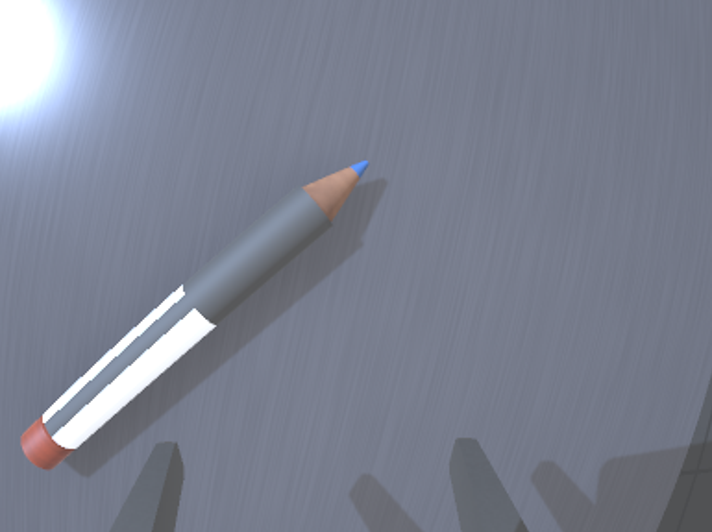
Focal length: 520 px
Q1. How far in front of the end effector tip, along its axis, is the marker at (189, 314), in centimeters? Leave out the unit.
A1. 4.0

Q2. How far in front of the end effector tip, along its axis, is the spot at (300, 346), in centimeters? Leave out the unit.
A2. 4.8

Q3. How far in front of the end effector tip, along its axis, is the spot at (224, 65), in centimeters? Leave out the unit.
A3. 8.3

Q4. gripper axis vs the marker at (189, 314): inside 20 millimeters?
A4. nope

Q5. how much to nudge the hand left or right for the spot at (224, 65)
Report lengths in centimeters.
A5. left 2.4

